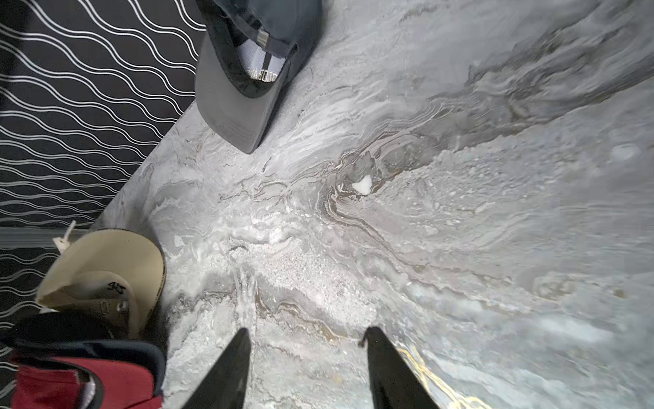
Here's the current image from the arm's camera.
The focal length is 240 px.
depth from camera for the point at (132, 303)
In camera coordinates, the point at (132, 303) has a depth of 16.3 inches.
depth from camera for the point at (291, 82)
In camera coordinates, the point at (291, 82) has a depth of 12.7 inches.
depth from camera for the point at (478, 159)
In camera coordinates, the point at (478, 159) has a depth of 8.2 inches.
